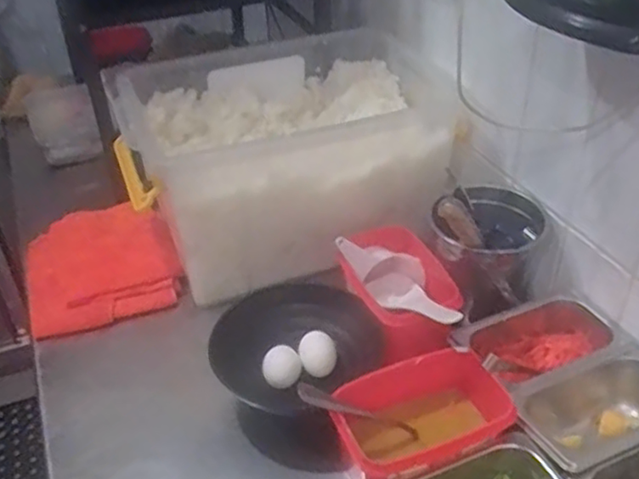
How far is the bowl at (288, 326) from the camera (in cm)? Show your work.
Edge pixels: (207, 349), (384, 349)
True size: about 19.6 cm
Size in the image = 384 - 207 = 177 px
Focal length: about 680 px
Depth = focal length * true size / size in the image = 680 * 19.6 / 177 = 75.3 cm
